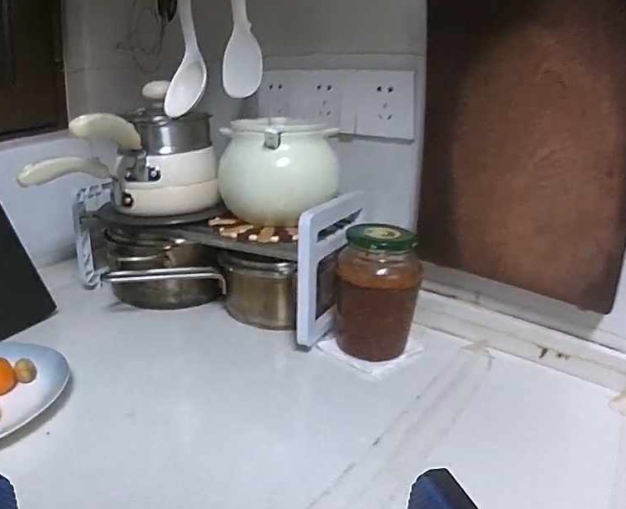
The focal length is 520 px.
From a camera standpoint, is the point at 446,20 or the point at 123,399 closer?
the point at 123,399

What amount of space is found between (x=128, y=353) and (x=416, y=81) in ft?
1.64

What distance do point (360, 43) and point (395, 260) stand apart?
0.31 meters

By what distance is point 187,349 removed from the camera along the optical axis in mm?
608

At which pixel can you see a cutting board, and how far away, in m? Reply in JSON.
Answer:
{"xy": [534, 129], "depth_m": 0.544}

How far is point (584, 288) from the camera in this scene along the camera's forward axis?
54.5 centimetres

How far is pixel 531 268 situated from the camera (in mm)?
581

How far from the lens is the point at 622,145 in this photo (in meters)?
0.49

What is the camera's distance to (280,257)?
0.64 m

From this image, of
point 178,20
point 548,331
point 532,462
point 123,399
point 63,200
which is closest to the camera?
point 532,462

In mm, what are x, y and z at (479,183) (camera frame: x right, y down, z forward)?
(202, -88, 598)

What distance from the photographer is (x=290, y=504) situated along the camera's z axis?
1.232ft

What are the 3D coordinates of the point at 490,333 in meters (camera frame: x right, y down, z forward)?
(0.237, 0.097, 0.649)

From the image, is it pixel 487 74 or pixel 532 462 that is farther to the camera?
pixel 487 74

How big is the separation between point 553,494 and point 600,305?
0.793 feet

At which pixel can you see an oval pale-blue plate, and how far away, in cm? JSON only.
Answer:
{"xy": [46, 380], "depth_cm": 50.2}

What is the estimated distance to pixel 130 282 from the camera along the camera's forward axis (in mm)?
700

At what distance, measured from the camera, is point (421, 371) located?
587mm

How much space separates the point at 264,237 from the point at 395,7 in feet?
1.15
